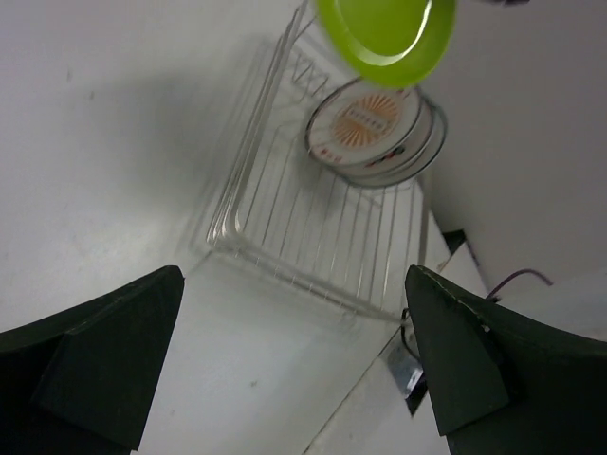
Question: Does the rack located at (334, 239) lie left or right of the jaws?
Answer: Right.

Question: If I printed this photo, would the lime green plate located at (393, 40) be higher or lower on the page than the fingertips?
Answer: Higher.

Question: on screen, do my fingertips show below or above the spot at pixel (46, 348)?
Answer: Above.

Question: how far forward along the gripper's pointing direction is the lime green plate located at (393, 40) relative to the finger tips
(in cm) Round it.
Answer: 25 centimetres.

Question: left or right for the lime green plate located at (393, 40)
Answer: Right.

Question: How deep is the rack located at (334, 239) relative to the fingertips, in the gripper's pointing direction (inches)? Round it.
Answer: 11 inches.

